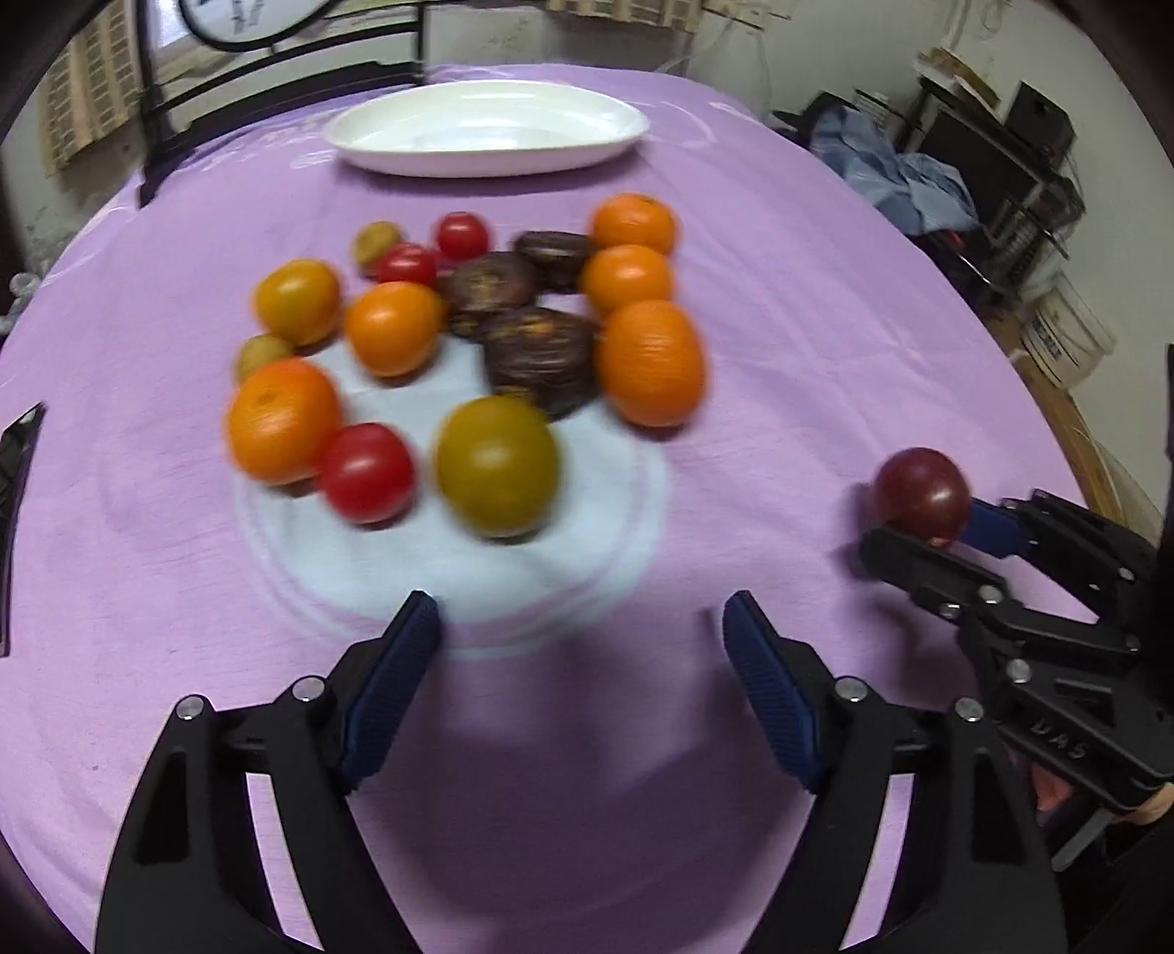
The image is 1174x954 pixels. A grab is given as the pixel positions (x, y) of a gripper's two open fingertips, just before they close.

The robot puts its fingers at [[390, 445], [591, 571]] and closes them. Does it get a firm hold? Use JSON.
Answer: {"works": false, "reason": "blocked"}

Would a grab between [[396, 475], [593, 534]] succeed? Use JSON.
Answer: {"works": false, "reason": "blocked"}

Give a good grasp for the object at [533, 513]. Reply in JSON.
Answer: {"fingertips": [[497, 386], [503, 608]]}

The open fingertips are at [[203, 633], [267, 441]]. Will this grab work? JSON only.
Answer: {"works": false, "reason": "finger_hits_object"}

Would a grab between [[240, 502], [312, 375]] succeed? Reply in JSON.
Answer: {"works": true}

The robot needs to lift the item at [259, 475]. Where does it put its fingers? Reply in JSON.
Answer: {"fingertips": [[215, 502], [420, 404]]}

